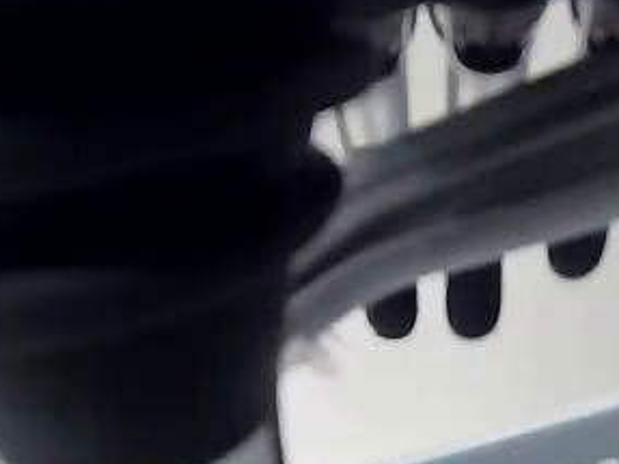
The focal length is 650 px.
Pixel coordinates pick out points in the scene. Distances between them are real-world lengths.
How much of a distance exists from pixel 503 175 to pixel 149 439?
0.06m

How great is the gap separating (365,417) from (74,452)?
498 mm

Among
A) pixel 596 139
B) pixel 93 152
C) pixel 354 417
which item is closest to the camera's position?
pixel 93 152

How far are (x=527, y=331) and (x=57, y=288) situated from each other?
456 millimetres

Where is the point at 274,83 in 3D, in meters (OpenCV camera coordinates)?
(-0.003, -0.013, 0.060)

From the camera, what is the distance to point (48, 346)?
0.06 meters

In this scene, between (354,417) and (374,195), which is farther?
(354,417)

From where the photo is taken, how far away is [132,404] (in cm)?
6.6

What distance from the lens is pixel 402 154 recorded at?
0.10 metres

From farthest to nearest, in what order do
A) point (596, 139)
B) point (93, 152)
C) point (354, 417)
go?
point (354, 417), point (596, 139), point (93, 152)

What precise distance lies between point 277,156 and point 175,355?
22mm

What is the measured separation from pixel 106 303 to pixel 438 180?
0.05 meters

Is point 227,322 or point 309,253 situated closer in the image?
point 227,322

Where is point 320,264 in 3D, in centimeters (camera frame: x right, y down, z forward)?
(0.2, 0.5, 9.8)

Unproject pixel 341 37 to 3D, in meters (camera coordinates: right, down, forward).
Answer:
(0.003, -0.018, 0.063)

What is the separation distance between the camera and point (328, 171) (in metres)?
0.07

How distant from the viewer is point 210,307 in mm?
62

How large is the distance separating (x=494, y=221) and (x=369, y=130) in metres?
0.07

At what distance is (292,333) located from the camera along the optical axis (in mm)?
102

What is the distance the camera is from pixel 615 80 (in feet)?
0.29

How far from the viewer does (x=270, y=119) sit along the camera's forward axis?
0.06m

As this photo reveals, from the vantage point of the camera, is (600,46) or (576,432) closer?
(600,46)

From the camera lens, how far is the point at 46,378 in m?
0.06
